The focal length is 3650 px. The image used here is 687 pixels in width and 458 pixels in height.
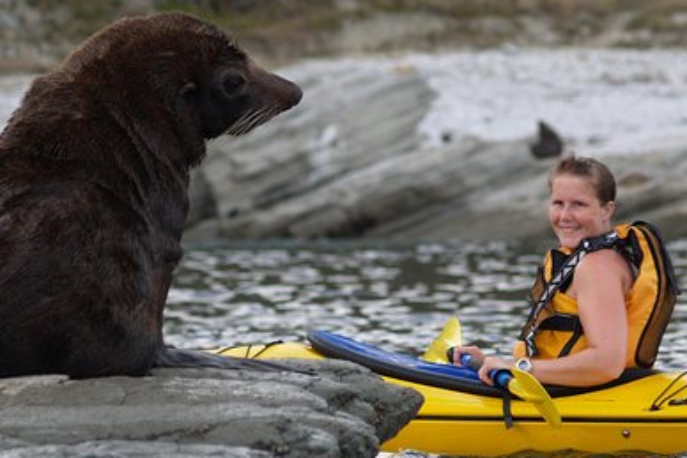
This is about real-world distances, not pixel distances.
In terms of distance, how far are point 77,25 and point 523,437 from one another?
38.0 m

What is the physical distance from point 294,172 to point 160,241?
25.7 meters

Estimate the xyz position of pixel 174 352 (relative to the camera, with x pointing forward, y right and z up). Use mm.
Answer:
(12354, -572, -419)

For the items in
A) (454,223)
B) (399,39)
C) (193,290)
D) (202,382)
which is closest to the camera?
(202,382)

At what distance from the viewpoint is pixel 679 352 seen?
20685 millimetres

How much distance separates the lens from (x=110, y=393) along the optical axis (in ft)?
35.7

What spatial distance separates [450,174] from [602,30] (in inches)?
685

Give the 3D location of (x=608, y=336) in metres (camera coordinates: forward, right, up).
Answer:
(14.28, 1.04, -0.42)

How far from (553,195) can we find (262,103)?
1774 mm

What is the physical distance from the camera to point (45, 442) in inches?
392

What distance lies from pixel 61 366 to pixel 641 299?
3411 mm

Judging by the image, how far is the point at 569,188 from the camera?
45.9 feet

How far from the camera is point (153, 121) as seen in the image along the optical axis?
1238 cm

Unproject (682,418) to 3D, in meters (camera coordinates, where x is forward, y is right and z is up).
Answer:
(14.51, 1.35, -0.75)

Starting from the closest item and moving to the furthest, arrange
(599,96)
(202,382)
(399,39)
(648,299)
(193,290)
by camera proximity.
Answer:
(202,382)
(648,299)
(193,290)
(599,96)
(399,39)

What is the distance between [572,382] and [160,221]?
2.85 metres

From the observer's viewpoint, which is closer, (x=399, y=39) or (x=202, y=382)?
(x=202, y=382)

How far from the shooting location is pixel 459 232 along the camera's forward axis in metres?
36.0

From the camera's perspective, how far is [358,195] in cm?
3662

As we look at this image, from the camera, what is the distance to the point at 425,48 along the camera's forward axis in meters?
51.8

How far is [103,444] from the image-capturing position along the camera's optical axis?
32.7ft

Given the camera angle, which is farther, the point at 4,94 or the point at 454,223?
the point at 4,94
